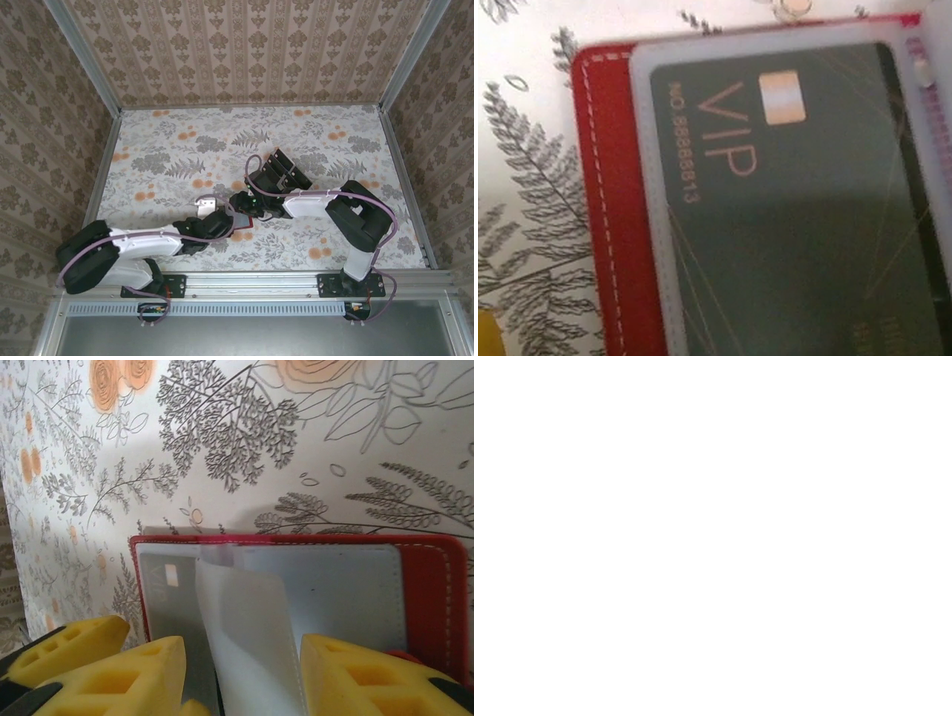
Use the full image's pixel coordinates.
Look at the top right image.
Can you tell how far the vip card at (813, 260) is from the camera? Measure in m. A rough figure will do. ~0.10 m
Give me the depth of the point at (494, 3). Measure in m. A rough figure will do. ~0.12 m
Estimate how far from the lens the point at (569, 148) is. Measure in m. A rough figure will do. ~0.12 m
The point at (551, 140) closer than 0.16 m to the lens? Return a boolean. true
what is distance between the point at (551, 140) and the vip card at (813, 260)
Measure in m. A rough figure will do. ~0.06 m
